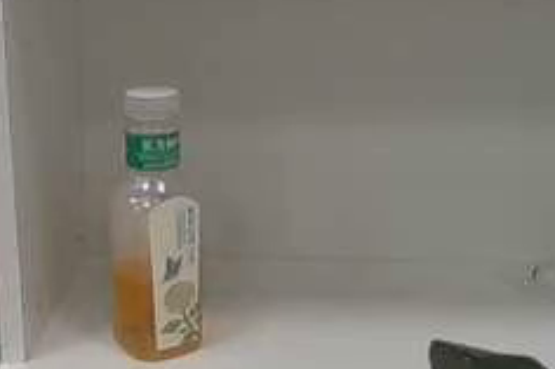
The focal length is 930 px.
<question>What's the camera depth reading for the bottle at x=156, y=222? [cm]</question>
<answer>Approx. 67.3 cm</answer>
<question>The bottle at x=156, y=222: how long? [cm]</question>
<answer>Approx. 20.3 cm</answer>
